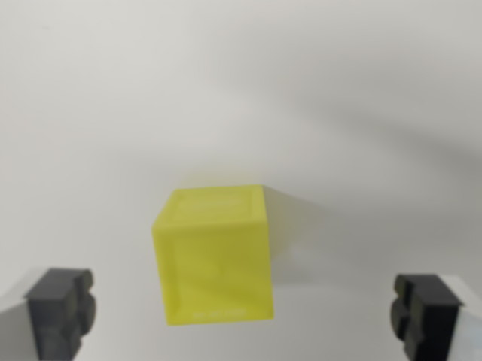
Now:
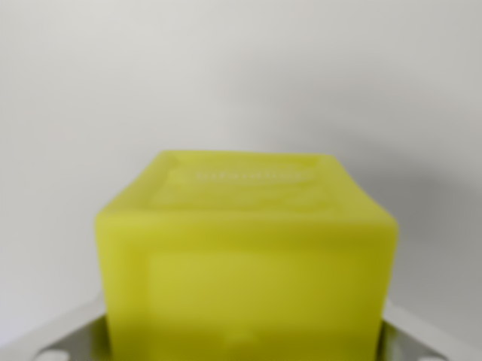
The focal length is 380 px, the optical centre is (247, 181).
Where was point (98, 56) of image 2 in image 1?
[38, 147]
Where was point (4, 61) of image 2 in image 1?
out of view
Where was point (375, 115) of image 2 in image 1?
[369, 181]
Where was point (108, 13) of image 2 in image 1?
[42, 98]
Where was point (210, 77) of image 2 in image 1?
[171, 157]
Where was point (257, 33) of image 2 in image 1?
[219, 103]
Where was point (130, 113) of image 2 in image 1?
[84, 206]
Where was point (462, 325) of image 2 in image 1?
out of view
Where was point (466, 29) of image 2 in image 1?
[470, 74]
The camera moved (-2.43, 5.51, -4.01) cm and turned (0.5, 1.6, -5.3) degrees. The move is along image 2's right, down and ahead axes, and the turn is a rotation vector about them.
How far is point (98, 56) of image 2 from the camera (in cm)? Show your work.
In image 1: (38, 147)
Lens distortion: small
Without the rotation = (38, 147) rotated by (-0.5, -1.6, 5.3) degrees = (28, 130)
Shift in y = 130 − 56 = 74 px
Pixels from centre = 130 − 181 = -51 px
Depth = (focal length × move down − pixels from centre × move ahead) / shift = (380 × 5.51 − (-51) × (-4.01)) / 74 = (2093.8 − 204.51) / 74 = 1889.29 / 74 = 25.5 cm
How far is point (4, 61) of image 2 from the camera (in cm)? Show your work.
In image 1: out of view, so can't triangulate
Estimated depth ≈ 25.8 cm
